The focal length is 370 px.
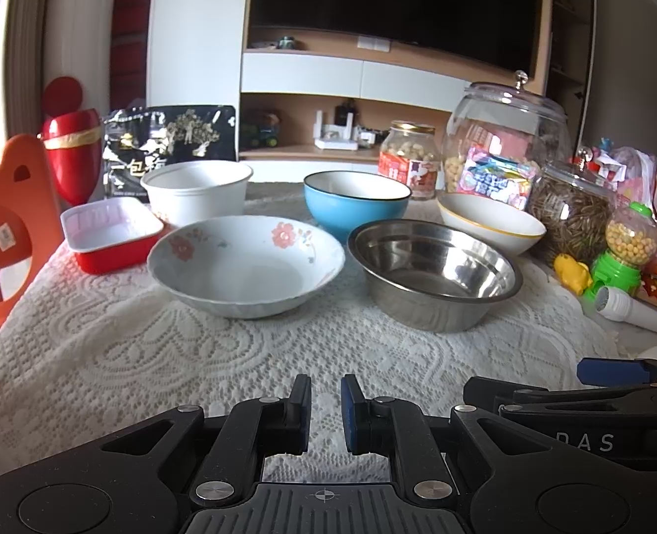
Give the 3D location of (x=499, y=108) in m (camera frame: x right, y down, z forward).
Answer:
(0.321, -0.304, 0.602)

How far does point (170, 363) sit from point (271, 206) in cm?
37.5

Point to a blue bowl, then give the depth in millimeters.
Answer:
(355, 206), 422 millimeters

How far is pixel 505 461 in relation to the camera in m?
0.062

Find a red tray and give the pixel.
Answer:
(112,233)

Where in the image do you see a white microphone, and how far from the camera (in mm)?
(638, 308), 354 mm

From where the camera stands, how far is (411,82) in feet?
5.623

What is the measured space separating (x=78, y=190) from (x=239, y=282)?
4.440 ft

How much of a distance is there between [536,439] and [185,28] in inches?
73.84

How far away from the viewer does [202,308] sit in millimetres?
283

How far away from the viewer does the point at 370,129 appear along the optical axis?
2111mm

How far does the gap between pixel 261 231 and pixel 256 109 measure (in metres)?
1.615

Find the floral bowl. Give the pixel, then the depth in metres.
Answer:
[245, 263], 0.399 metres

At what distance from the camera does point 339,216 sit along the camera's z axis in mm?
438

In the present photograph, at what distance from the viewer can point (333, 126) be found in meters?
2.050

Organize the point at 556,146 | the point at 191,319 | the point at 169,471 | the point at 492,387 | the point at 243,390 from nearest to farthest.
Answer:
the point at 169,471, the point at 492,387, the point at 243,390, the point at 191,319, the point at 556,146

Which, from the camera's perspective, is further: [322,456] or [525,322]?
[525,322]

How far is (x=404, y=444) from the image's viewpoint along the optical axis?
7.6cm

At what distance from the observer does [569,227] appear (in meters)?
0.449

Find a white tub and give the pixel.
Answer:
(196, 189)

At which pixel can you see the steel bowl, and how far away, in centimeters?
(436, 275), 40.3 centimeters

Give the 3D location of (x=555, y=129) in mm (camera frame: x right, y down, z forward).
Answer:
(425, -265, 567)

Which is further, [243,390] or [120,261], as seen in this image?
[120,261]
